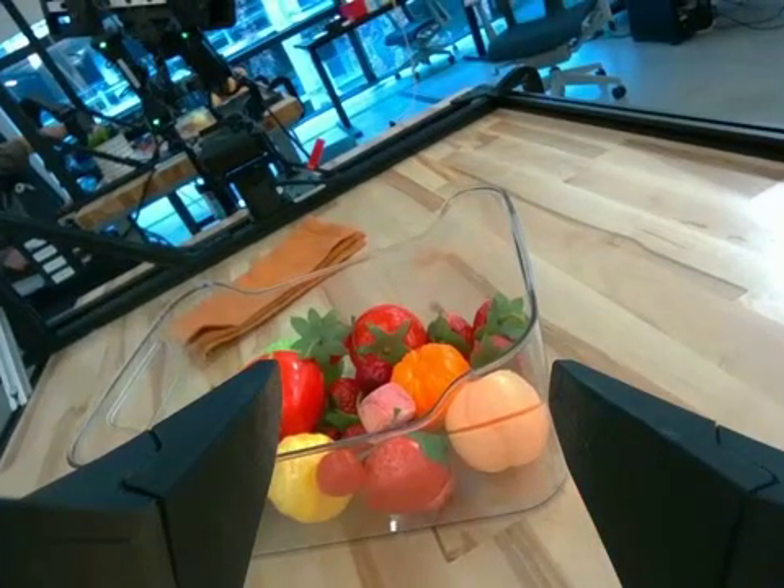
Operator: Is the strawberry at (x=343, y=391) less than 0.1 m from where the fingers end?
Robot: No.
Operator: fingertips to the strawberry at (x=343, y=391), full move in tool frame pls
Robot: Left by 0.035 m, down by 0.123 m, forward by 0.203 m.
